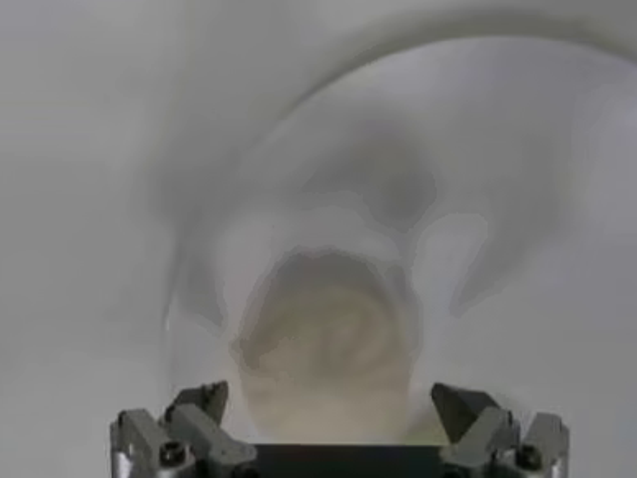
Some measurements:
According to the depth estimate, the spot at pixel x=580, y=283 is 27.8 cm from the camera.
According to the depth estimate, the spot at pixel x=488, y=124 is 26.5 cm from the camera.
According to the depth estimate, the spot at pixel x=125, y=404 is 27.2 cm from the camera.
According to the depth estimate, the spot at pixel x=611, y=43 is 28.3 cm from the camera.
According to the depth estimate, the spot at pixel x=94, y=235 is 27.0 cm from the camera.
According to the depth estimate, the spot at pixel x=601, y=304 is 27.9 cm from the camera.
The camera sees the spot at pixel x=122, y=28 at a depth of 27.0 cm.
